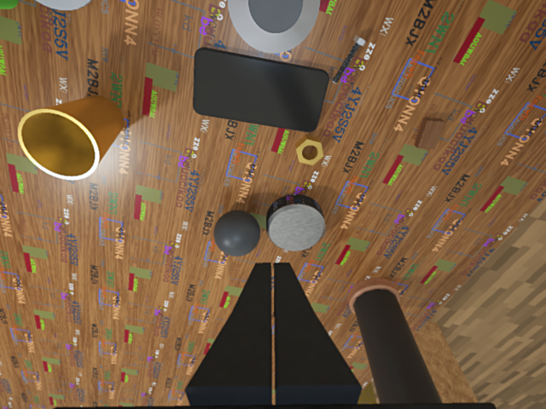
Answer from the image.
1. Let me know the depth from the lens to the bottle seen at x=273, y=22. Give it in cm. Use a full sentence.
The camera is separated from the bottle seen at x=273, y=22 by 17.2 cm.
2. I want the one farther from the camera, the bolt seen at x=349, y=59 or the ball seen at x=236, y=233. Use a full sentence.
Of the pair the bolt seen at x=349, y=59 and the ball seen at x=236, y=233, the one farther out is the ball.
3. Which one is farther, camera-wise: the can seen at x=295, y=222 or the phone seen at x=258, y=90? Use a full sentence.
Seen from the camera, of the can seen at x=295, y=222 and the phone seen at x=258, y=90 the further one is the can.
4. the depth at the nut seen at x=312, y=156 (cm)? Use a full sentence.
The camera depth at the nut seen at x=312, y=156 is 40.1 cm.
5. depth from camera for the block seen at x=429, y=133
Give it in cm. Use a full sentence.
Measured from the camera, the block seen at x=429, y=133 is 38.2 cm away.
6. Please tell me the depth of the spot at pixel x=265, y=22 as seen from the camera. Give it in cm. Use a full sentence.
The depth of the spot at pixel x=265, y=22 is 17.2 cm.
